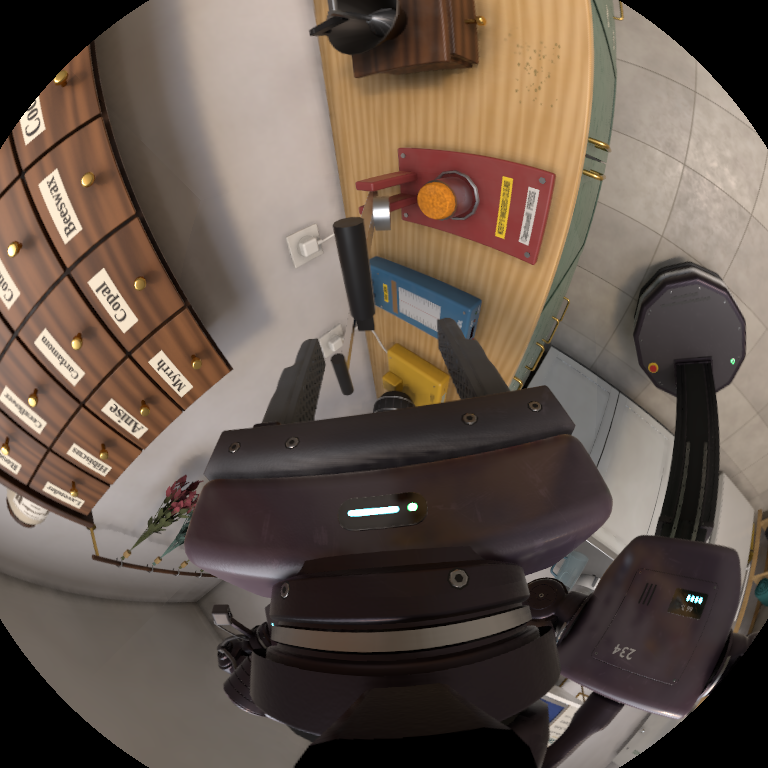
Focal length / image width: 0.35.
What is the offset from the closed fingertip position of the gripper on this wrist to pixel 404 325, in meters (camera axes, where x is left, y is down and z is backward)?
(-0.059, -0.134, -0.562)

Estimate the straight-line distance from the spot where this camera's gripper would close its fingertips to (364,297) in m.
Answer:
0.078

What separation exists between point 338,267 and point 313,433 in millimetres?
686

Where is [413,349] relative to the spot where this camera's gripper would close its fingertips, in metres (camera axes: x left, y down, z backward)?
(-0.087, -0.073, -0.608)

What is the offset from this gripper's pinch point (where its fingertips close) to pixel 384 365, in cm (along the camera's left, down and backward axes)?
(-0.5, -4.1, -80.8)

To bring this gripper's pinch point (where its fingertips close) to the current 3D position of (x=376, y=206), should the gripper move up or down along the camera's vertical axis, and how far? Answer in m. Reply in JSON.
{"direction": "up", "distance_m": 0.189}

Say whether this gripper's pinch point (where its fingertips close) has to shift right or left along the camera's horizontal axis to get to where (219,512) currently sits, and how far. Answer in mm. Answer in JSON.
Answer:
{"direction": "left", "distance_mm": 39}

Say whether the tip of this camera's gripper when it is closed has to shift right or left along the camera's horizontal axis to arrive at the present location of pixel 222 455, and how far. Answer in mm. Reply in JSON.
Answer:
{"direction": "left", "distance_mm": 47}

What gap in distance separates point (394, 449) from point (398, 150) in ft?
1.653

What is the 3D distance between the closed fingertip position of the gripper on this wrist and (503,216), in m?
0.328

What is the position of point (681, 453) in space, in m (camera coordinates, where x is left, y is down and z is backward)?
(-0.805, 0.188, -0.394)

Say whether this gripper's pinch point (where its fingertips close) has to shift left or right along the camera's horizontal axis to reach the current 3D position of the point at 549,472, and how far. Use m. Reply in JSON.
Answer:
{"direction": "right", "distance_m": 0.041}

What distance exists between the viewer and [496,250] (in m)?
0.387

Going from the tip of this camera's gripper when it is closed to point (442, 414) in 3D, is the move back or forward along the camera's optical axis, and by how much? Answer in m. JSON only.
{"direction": "back", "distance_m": 0.088}

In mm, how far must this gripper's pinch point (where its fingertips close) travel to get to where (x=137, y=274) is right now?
301

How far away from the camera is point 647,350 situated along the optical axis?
683 mm

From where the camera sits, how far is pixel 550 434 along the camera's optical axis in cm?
6.3

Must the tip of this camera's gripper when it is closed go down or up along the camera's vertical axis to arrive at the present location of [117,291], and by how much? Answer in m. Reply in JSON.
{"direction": "up", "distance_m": 0.081}

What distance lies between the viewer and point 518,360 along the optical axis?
50.9 cm

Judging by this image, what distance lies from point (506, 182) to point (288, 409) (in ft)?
1.307
